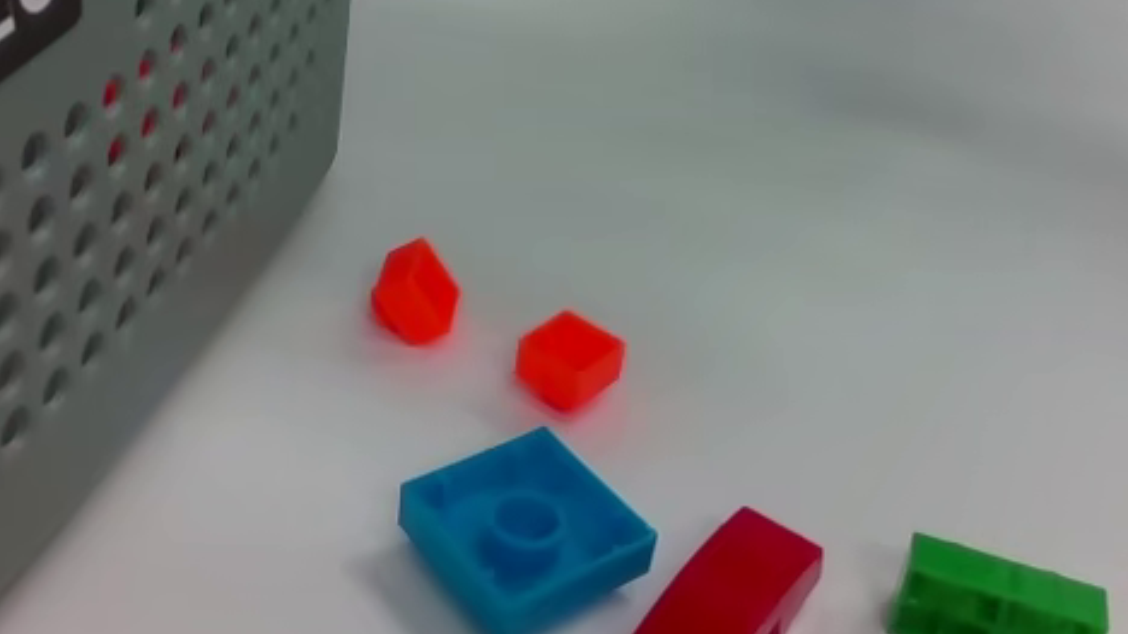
The red block seen at x=736, y=596 and the blue block seen at x=521, y=531 sit about 4 centimetres from each other.
In reality, the blue block seen at x=521, y=531 is 3 centimetres wide.
In camera coordinates, the blue block seen at x=521, y=531 has a depth of 25 centimetres.
